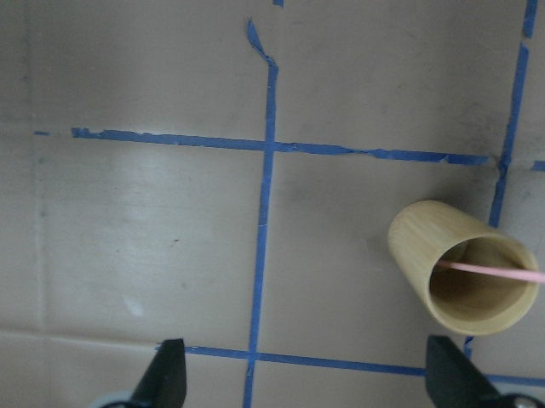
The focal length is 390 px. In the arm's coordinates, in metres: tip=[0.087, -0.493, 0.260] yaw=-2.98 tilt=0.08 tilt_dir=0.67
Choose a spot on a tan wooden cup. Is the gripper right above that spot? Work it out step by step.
Tan wooden cup: at (472, 303)
Where the gripper would land: (303, 226)
Offset right in the picture ≈ 0.142 m
Offset up in the picture ≈ -0.050 m
Picture right, in the arm's axes = (cos(yaw), sin(yaw)) = (cos(-2.98), sin(-2.98)) = (-0.987, -0.161)
Picture up, in the arm's axes = (-sin(yaw), cos(yaw)) = (0.161, -0.987)
Move = offset right × picture right + offset up × picture up = 0.142 × (-0.987, -0.161) + (-0.050) × (0.161, -0.987) = (-0.148, 0.026) m
Target = tip + move = (0.087, -0.493) + (-0.148, 0.026) = (-0.061, -0.467) m
Length of the move = √((-0.148)² + 0.026²) = 0.150 m
Lined up (within 0.02 m)? 0.150 ≥ 0.02, so no
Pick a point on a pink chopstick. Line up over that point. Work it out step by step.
Pink chopstick: at (513, 274)
Where the gripper would land: (303, 226)
Offset right in the picture ≈ 0.160 m
Offset up in the picture ≈ -0.016 m
Picture right, in the arm's axes = (cos(yaw), sin(yaw)) = (cos(-2.98), sin(-2.98)) = (-0.987, -0.161)
Picture up, in the arm's axes = (-sin(yaw), cos(yaw)) = (0.161, -0.987)
Move = offset right × picture right + offset up × picture up = 0.160 × (-0.987, -0.161) + (-0.016) × (0.161, -0.987) = (-0.160, -0.010) m
Target = tip + move = (0.087, -0.493) + (-0.160, -0.010) = (-0.073, -0.503) m
Length of the move = √((-0.160)² + (-0.010)²) = 0.160 m
Lined up before moving (within 0.02 m)? 0.160 ≥ 0.02, so no
